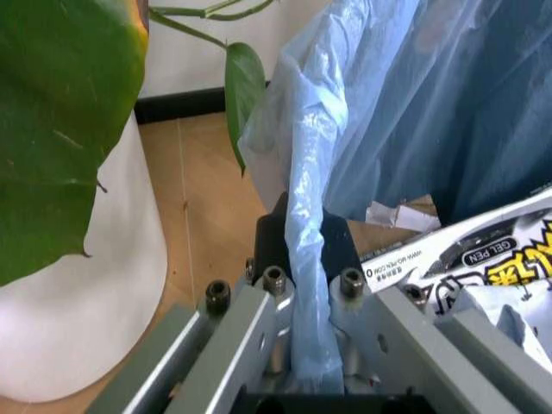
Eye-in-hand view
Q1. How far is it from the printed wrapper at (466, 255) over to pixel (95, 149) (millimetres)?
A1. 193 mm

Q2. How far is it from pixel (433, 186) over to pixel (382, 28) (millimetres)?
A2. 115 mm

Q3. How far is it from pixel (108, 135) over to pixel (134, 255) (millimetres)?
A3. 332 mm

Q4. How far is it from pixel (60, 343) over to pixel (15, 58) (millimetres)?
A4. 367 mm

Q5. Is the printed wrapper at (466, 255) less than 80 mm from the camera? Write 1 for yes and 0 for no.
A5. 0

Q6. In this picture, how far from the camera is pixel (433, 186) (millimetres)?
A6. 211 mm

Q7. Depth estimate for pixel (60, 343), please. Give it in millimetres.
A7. 366 mm

